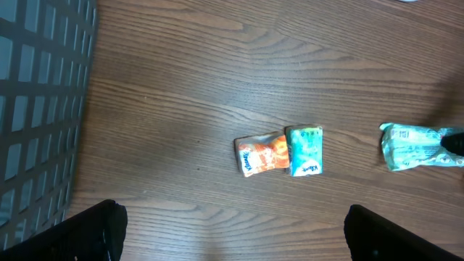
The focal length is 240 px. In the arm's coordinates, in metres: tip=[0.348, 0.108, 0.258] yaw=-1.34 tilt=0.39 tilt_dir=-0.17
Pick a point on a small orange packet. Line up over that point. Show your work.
Small orange packet: pixel (262, 149)
Spot straight below the gripper: (204, 135)
Gap right in the image ≈ 0.081 m
Gap up in the image ≈ -0.018 m
Image right, in the arm's axes = (cos(yaw), sin(yaw)) = (cos(-1.34), sin(-1.34)) = (0.229, -0.973)
Image up, in the arm's axes = (-sin(yaw), cos(yaw)) = (0.973, 0.229)
Move = gap right · image right + gap up · image up = 0.081 · (0.229, -0.973) + (-0.018) · (0.973, 0.229) = (0.001, -0.083) m
Target = tip + move = (0.348, 0.108) + (0.001, -0.083) = (0.349, 0.025) m
Length of the move = √(0.001² + (-0.083)²) = 0.083 m
Lined up already (within 0.02 m)? 0.083 ≥ 0.02, so no
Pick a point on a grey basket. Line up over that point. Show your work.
Grey basket: pixel (47, 26)
Spot straight below the gripper: (204, 135)
Gap right in the image ≈ -0.129 m
Gap up in the image ≈ 0.105 m
Image right, in the arm's axes = (cos(yaw), sin(yaw)) = (cos(-1.34), sin(-1.34)) = (0.229, -0.973)
Image up, in the arm's axes = (-sin(yaw), cos(yaw)) = (0.973, 0.229)
Move = gap right · image right + gap up · image up = -0.129 · (0.229, -0.973) + 0.105 · (0.973, 0.229) = (0.073, 0.150) m
Target = tip + move = (0.348, 0.108) + (0.073, 0.150) = (0.421, 0.258) m
Length of the move = √(0.073² + 0.150²) = 0.167 m
Lined up already (within 0.02 m)? 0.167 ≥ 0.02, so no
